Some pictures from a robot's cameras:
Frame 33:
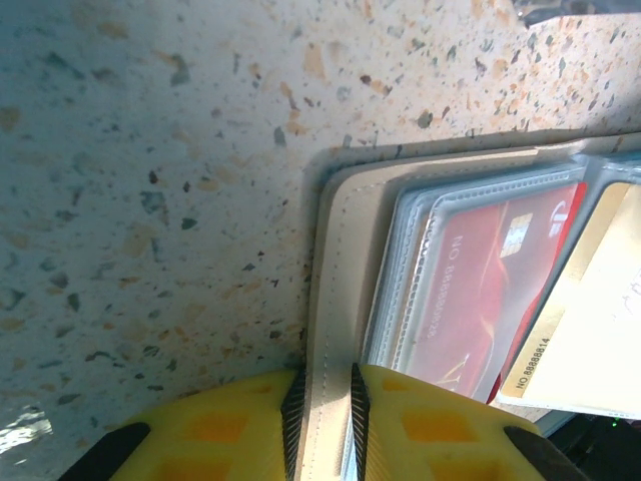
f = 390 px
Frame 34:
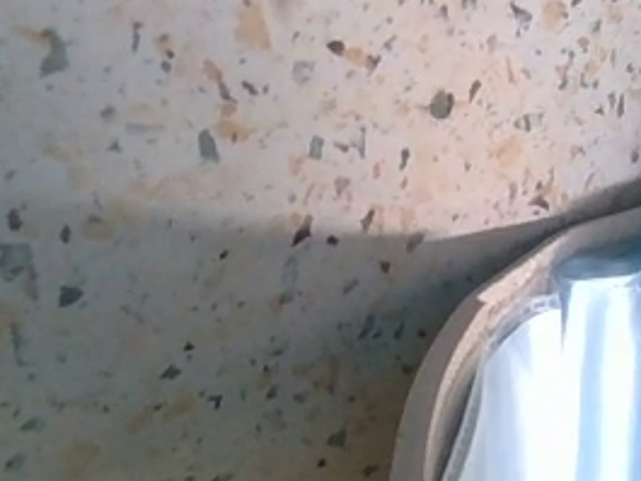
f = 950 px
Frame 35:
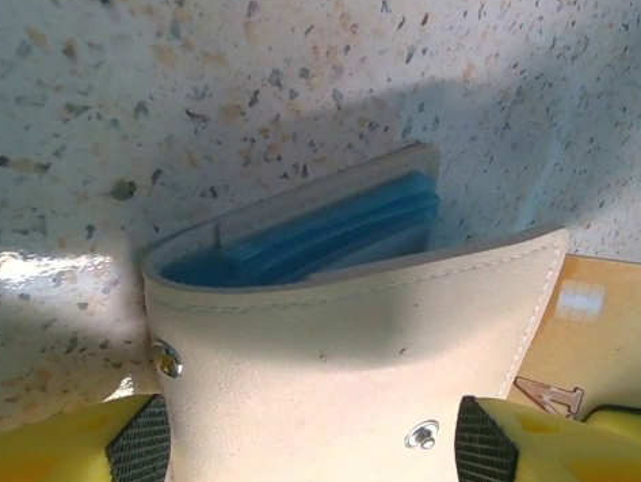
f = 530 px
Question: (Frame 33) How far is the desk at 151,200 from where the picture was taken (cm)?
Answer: approx. 5.4 centimeters

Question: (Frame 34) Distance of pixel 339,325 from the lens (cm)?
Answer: approx. 10.9 centimeters

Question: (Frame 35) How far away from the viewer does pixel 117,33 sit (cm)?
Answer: approx. 6.7 centimeters

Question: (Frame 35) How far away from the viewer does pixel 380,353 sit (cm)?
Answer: approx. 9.7 centimeters

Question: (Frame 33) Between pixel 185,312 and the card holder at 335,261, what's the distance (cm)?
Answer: approx. 2.9 centimeters

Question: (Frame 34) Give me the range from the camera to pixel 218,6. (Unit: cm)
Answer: approx. 8.9 centimeters

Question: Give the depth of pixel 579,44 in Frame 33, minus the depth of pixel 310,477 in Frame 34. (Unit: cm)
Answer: -2.4 centimeters

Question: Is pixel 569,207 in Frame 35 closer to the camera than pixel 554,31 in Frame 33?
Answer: no

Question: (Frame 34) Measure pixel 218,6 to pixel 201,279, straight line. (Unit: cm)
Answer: approx. 2.6 centimeters

